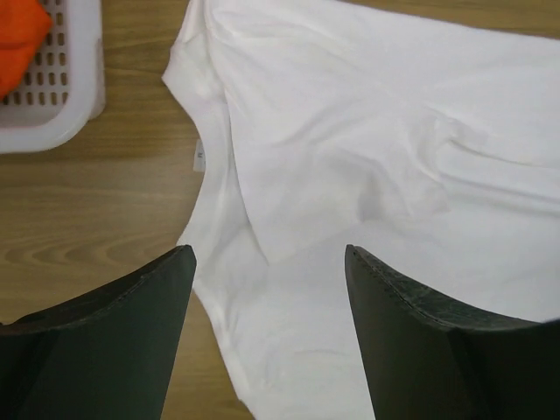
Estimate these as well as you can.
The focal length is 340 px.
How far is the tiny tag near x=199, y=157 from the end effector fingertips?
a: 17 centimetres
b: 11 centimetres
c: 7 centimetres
a
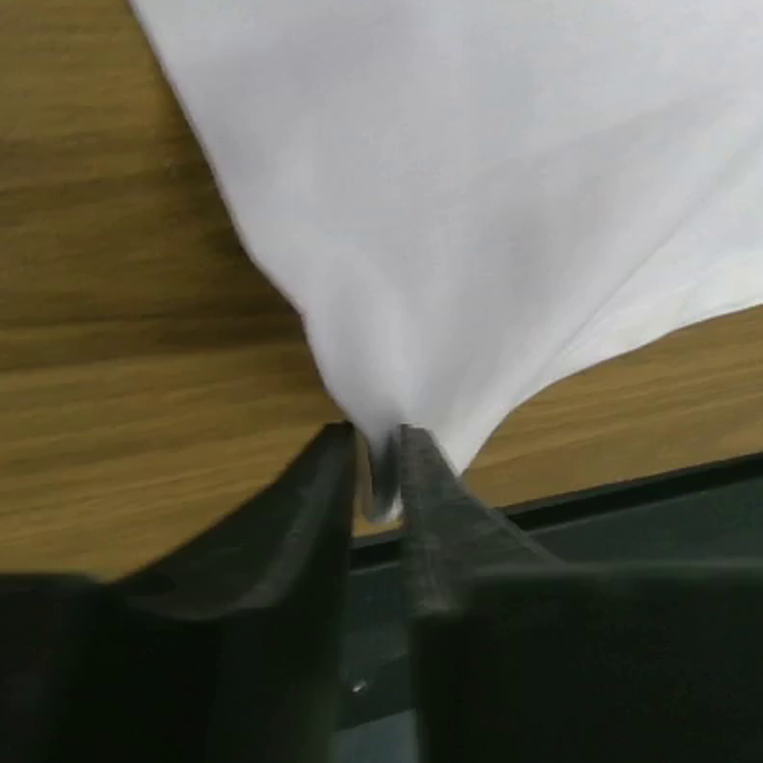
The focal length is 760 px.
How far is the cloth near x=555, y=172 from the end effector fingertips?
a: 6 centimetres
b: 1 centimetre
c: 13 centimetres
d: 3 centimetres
a
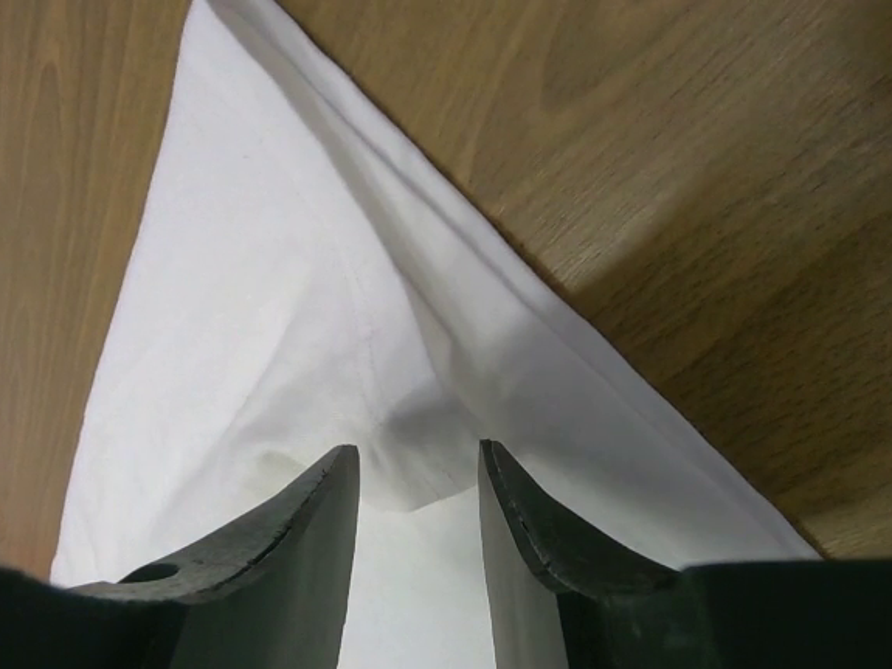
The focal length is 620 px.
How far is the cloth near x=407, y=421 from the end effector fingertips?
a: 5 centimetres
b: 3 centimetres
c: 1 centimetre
b
